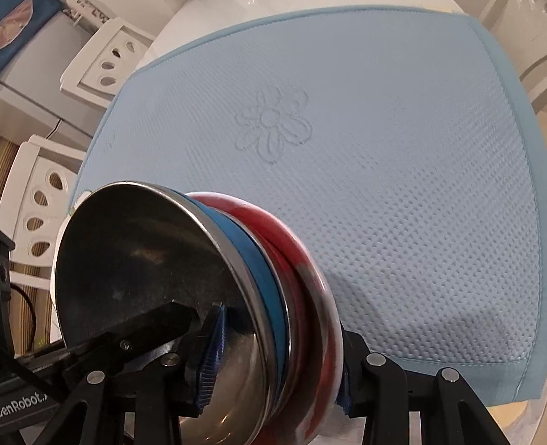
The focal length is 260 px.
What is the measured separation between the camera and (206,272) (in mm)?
127

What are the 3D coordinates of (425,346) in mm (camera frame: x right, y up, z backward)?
(100, -77, -130)

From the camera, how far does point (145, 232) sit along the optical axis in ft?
0.39

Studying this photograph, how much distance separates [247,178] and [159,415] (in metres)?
0.20

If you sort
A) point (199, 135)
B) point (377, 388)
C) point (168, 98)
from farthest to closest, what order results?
1. point (168, 98)
2. point (199, 135)
3. point (377, 388)

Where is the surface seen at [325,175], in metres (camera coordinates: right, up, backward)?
(0.041, 0.037, -0.198)

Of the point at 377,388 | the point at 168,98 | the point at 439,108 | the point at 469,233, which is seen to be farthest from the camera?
the point at 168,98

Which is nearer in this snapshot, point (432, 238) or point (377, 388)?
point (377, 388)

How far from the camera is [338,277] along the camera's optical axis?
16.9 cm

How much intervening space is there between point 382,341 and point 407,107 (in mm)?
191

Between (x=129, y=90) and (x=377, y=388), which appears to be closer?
(x=377, y=388)

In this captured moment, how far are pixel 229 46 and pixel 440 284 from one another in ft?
1.35

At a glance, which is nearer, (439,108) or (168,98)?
(439,108)

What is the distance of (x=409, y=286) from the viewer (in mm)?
148

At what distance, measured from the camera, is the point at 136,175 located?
0.30m

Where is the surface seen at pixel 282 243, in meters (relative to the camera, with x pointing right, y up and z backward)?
(0.004, -0.008, -0.098)

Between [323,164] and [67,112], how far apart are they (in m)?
1.17

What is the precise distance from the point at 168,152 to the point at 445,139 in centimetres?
29.6

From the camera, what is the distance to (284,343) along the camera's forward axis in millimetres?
77

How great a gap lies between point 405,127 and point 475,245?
0.359 ft

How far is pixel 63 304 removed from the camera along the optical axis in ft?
0.31

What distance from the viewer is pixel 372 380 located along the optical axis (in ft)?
0.21

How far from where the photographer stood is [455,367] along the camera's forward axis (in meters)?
0.12
